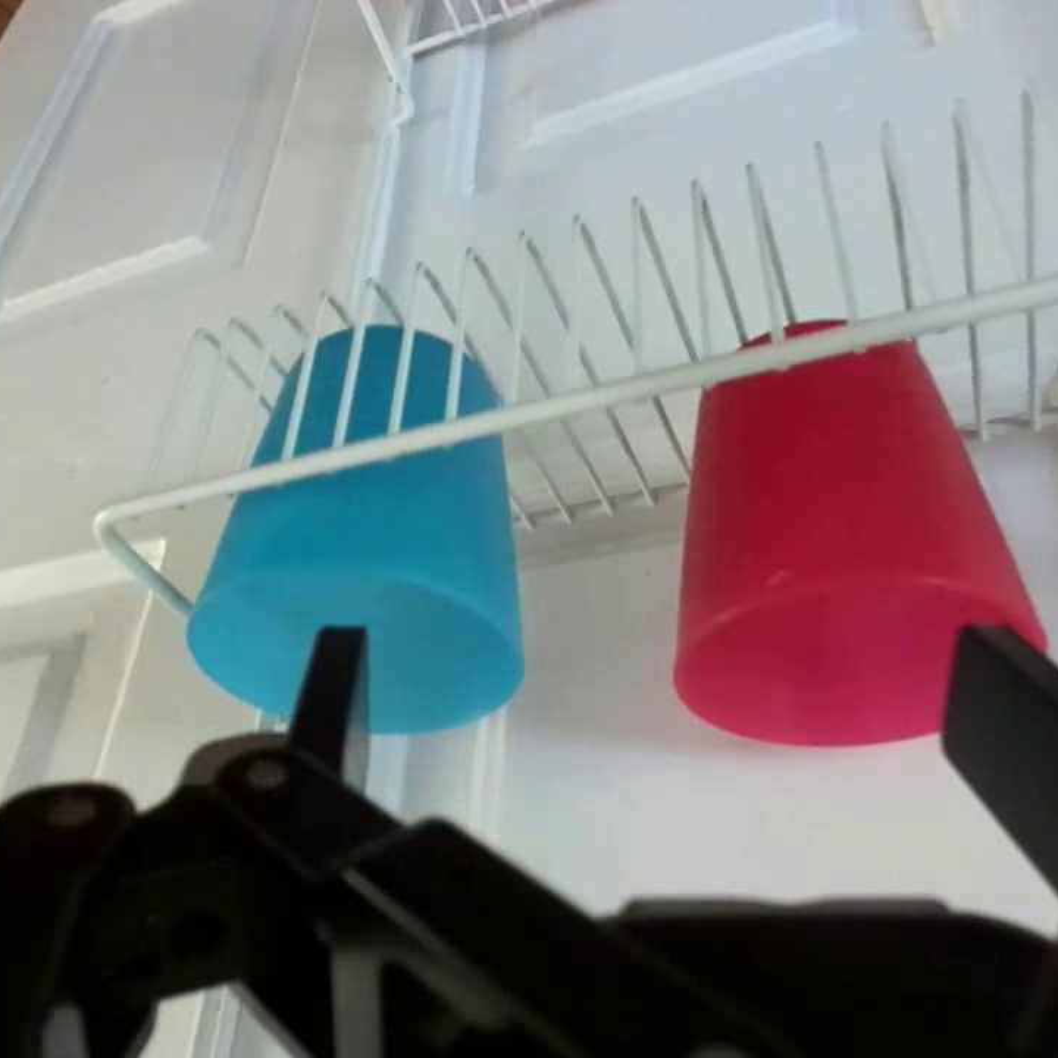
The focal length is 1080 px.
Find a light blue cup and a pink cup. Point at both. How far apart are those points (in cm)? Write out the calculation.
Light blue cup: at (382, 545), depth ≈ 23.1 cm
Pink cup: at (845, 515), depth ≈ 22.5 cm
Gap in the image plane ≈ 9.7 cm
Depth gap = 23.1 - 22.5 = 0.6 cm
Straight-line distance = sqrt(gap in the image plane^2 + depth gap^2) = sqrt(9.7^2 + 0.6^2) = 9.7 cm
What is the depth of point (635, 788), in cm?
29.5
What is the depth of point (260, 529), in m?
0.242
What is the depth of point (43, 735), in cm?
41.1
